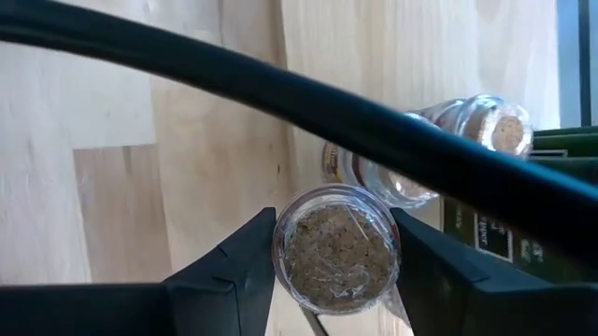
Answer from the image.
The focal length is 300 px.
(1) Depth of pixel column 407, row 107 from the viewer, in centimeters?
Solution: 17.8 centimeters
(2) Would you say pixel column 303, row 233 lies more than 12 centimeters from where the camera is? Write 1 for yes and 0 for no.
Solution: 0
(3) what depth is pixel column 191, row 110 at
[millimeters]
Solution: 186 millimeters
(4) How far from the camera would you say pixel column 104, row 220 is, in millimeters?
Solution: 175 millimeters
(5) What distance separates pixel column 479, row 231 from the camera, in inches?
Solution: 6.1 inches
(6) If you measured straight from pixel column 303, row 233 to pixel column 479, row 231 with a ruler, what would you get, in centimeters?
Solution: 11.7 centimeters
